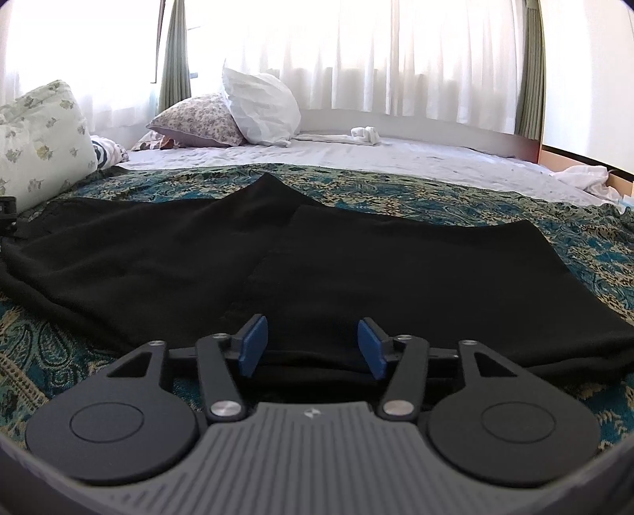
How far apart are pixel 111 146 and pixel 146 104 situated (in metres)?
0.849

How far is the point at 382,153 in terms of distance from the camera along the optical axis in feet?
3.048

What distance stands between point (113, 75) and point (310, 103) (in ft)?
3.749

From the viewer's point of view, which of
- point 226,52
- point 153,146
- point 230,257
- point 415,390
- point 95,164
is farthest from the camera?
point 226,52

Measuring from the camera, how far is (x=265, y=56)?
1430 millimetres

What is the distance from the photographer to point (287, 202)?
0.305 meters

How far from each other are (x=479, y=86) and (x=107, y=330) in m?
1.880

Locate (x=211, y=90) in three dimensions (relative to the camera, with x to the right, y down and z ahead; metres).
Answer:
(-0.631, -0.985, 1.528)

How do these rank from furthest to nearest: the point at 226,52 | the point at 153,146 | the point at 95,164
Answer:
the point at 226,52 → the point at 153,146 → the point at 95,164

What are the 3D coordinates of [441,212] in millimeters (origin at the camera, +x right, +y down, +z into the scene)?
(174, -54, 377)

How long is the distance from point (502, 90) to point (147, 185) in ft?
5.984

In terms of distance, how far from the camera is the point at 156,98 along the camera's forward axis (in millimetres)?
1472

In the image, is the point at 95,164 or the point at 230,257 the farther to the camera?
the point at 95,164

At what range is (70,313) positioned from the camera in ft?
0.468

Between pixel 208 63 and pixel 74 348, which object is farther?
pixel 208 63

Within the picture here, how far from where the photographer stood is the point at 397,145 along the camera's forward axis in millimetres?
1194

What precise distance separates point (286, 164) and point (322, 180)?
121mm

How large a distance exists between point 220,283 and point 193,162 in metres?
0.632

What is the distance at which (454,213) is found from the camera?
1.244 ft

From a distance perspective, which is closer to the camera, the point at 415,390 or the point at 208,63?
the point at 415,390

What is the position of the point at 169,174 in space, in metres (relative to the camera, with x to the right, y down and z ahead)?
(-0.314, -0.168, 0.568)

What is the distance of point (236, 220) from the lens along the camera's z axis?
0.938 ft

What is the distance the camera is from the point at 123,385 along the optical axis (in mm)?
57
